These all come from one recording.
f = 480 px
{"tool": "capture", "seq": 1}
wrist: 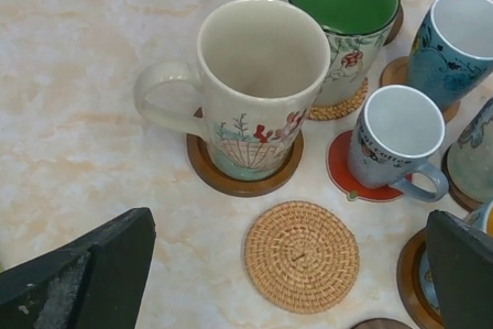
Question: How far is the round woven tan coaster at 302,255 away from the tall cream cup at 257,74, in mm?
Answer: 159

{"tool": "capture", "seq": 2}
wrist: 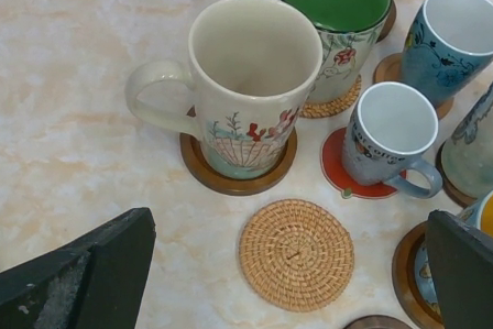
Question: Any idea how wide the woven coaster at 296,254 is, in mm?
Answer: 100

